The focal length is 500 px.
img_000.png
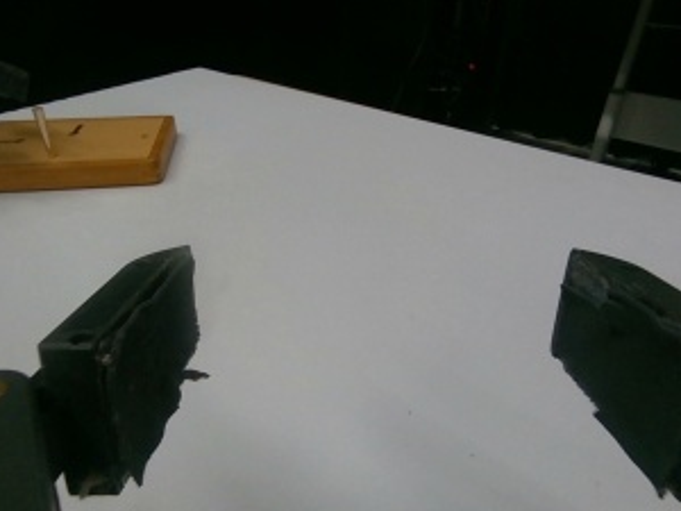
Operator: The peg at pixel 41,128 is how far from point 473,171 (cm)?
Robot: 37.1 cm
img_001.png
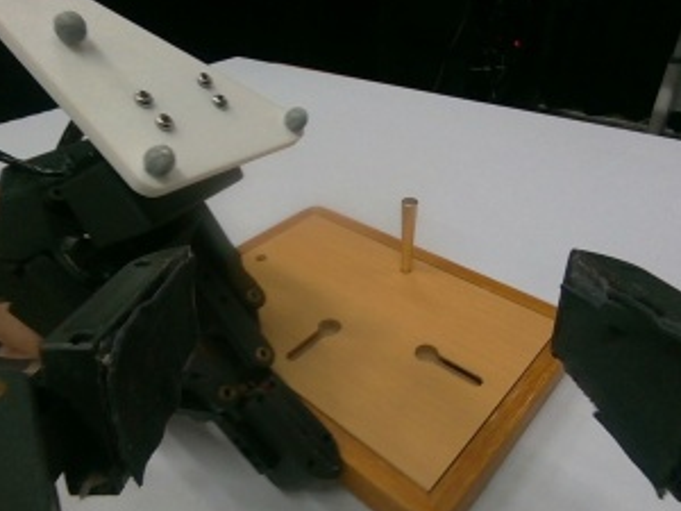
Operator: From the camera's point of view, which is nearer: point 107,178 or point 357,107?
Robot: point 107,178
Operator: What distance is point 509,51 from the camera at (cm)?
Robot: 192.8 cm
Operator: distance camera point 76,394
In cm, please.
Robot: 6.2 cm
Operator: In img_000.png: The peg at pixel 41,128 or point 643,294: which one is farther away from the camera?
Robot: the peg at pixel 41,128
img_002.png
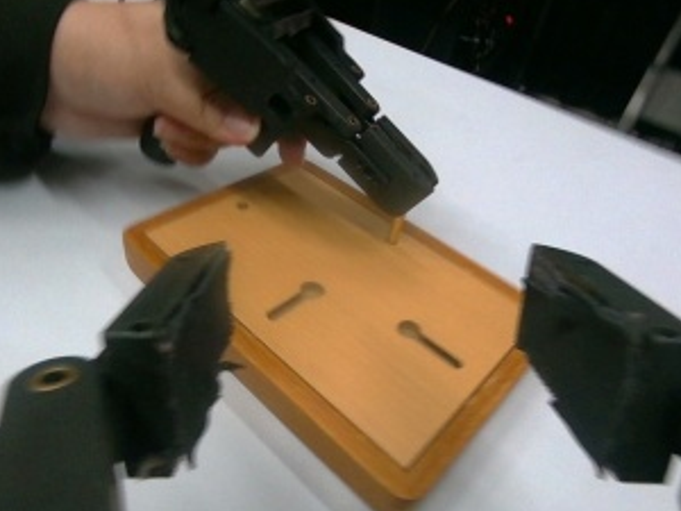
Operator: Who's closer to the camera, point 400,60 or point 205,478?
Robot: point 205,478
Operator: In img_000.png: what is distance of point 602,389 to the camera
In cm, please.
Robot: 8.4 cm
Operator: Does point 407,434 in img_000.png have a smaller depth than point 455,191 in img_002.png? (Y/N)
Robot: Y
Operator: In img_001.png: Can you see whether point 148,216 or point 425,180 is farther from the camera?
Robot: point 425,180
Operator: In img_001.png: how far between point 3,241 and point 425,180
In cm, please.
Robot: 30.3 cm
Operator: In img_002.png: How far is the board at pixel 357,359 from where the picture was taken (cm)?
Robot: 19.1 cm
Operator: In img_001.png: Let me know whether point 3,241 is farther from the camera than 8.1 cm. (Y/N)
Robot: Y
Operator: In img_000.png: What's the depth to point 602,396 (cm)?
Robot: 8.4 cm
